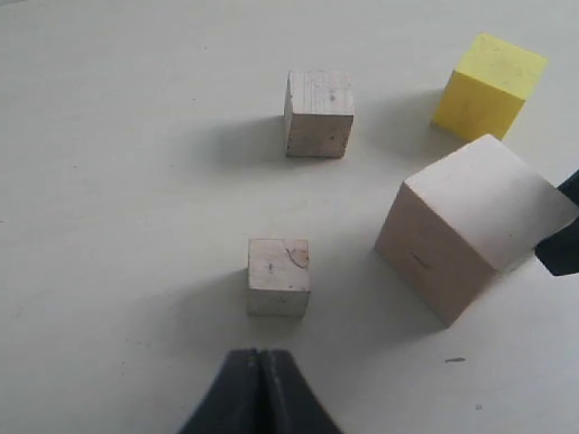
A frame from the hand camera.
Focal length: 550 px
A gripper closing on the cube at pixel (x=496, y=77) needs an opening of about 5.7 centimeters.
